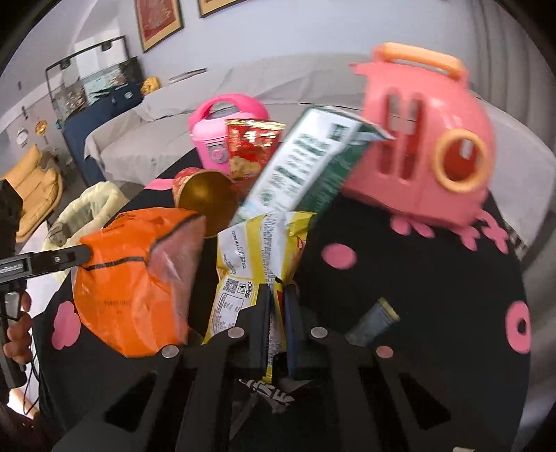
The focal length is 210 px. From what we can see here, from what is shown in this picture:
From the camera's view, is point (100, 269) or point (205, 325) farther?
point (205, 325)

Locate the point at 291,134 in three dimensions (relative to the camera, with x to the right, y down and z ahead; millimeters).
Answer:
(12, -87, 167)

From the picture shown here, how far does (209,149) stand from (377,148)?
0.209m

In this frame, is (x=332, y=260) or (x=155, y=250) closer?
(x=155, y=250)

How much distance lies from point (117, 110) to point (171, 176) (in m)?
1.879

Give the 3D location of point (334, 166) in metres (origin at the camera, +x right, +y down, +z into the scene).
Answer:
(0.044, -0.053, 0.152)

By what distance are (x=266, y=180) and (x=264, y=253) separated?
82 millimetres

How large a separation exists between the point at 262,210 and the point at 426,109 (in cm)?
16.4

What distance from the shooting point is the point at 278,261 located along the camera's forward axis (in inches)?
4.36

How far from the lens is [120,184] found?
1263 mm

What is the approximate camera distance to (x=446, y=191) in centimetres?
14.6

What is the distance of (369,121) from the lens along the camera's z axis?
0.488 ft

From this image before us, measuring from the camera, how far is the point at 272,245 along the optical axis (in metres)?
0.114

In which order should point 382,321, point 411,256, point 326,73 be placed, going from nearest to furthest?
point 382,321, point 411,256, point 326,73

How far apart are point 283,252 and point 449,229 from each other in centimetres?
19.9

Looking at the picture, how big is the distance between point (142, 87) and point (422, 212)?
2.398 m

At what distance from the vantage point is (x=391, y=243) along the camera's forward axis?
18.2 cm

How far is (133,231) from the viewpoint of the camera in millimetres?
125

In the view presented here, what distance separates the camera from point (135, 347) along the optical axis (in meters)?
0.101

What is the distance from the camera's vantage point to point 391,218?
0.668ft

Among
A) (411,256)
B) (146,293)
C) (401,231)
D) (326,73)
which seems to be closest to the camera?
(146,293)

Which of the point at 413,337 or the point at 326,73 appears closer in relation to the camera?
the point at 413,337

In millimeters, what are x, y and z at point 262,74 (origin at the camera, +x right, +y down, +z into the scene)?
(-77, -856, 893)
